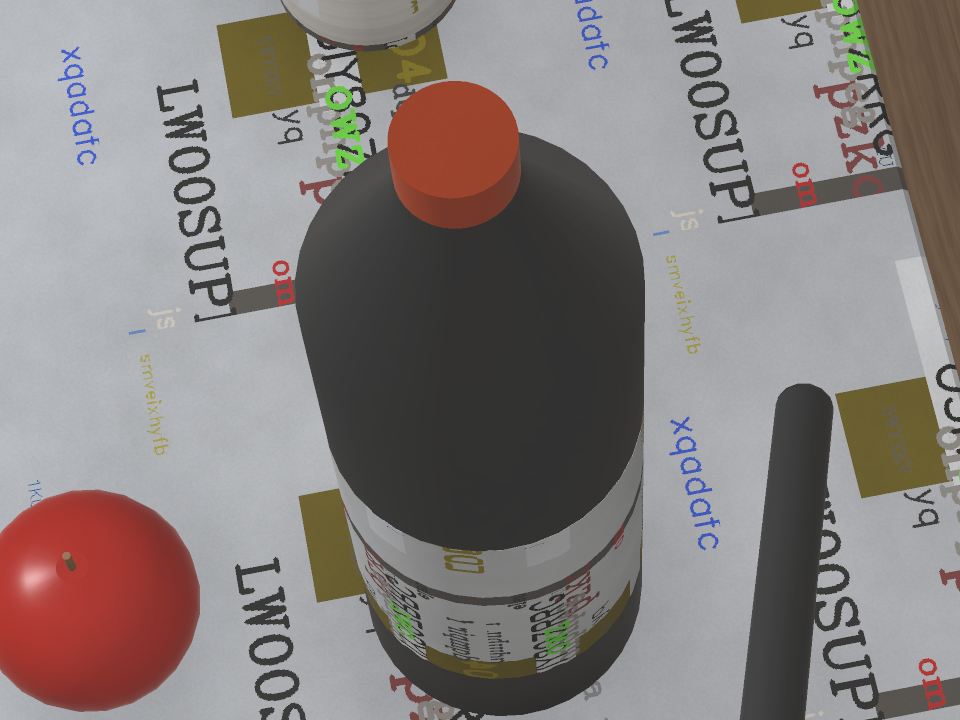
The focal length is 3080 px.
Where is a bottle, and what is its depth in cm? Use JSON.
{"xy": [483, 401], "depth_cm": 74.5}
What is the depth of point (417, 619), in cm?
89.8
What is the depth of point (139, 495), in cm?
100.2
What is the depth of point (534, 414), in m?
0.751
